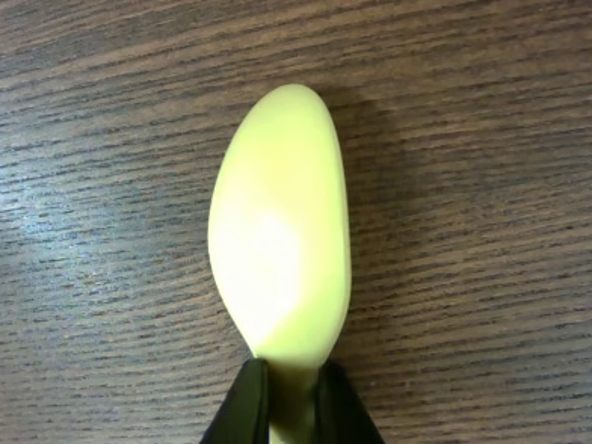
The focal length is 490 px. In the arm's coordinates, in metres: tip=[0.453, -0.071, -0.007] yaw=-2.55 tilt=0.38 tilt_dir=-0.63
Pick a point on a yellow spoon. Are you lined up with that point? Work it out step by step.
Yellow spoon: at (278, 245)
Spot straight below the gripper: (291, 383)
Error right in the picture ≈ -0.001 m
Error up in the picture ≈ 0.029 m
Picture right, in the arm's axes = (cos(yaw), sin(yaw)) = (cos(-2.55), sin(-2.55)) = (-0.830, -0.558)
Picture up, in the arm's axes = (-sin(yaw), cos(yaw)) = (0.558, -0.830)
Move = error right × picture right + error up × picture up = -0.001 × (-0.830, -0.558) + 0.029 × (0.558, -0.830) = (0.017, -0.024) m
Target = tip + move = (0.453, -0.071) + (0.017, -0.024) = (0.470, -0.095) m
Distance to move = √(0.017² + (-0.024)²) = 0.029 m
Lined up (within 0.02 m)? 0.029 ≥ 0.02, so no
